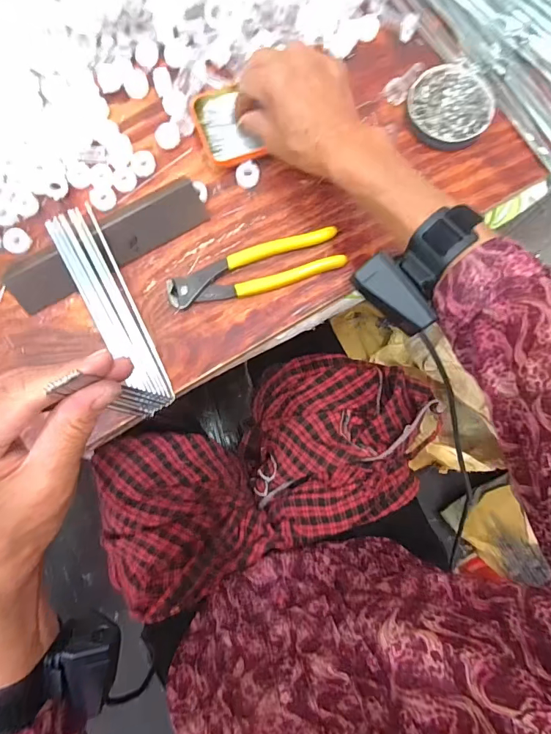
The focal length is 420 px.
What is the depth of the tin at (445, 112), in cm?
41.5
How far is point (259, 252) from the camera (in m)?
0.391
